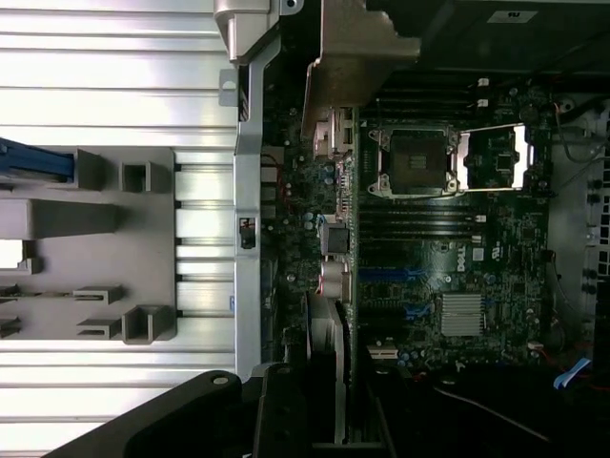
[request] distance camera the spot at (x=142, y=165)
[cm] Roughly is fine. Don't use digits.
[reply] thirty-six centimetres
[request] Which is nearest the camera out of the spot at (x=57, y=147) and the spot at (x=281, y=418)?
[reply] the spot at (x=281, y=418)
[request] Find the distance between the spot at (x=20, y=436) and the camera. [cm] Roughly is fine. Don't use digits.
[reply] forty-two centimetres
